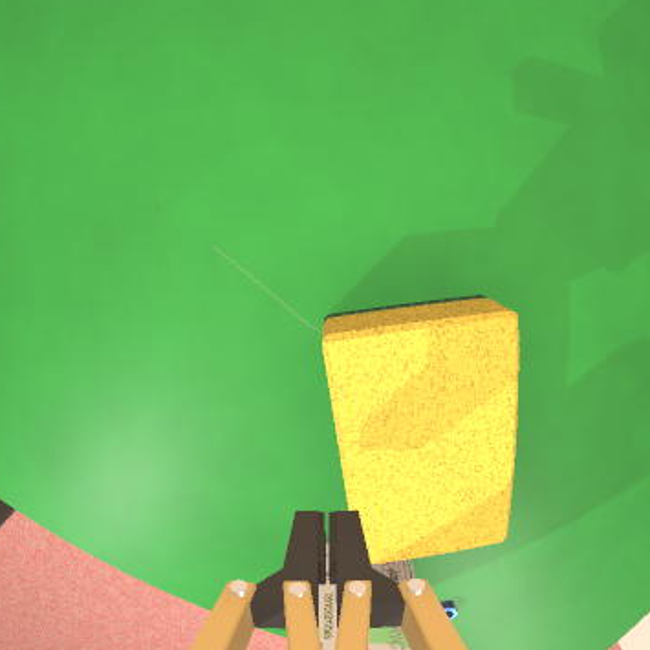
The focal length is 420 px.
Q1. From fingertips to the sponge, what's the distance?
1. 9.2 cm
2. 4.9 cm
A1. 2. 4.9 cm

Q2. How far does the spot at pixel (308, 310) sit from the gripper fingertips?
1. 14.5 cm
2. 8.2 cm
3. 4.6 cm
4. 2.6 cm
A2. 2. 8.2 cm

